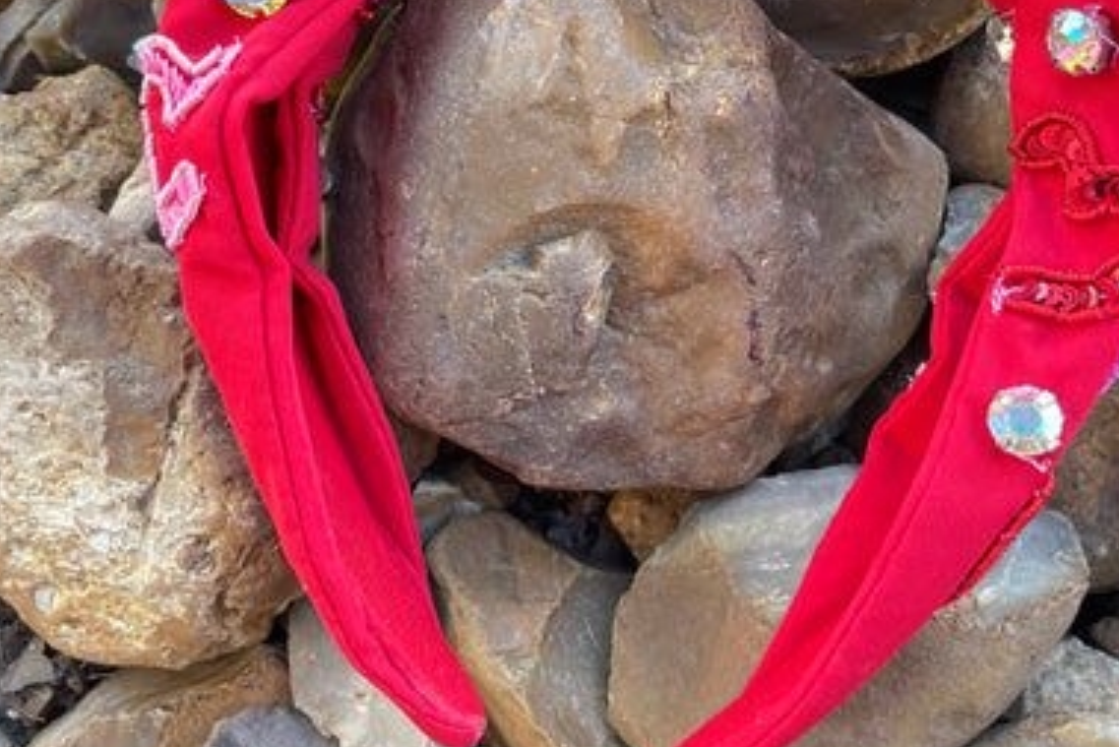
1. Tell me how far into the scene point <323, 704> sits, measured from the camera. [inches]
I'd say 12.8 inches.
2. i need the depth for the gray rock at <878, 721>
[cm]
Approximately 30.7 centimetres.
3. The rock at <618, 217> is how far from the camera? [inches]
Maybe 12.4 inches.
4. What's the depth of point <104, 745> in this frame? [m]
Roughly 0.328 metres from the viewpoint.
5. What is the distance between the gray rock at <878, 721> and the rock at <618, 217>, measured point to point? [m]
Best guess: 0.079 metres.
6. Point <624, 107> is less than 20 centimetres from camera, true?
No
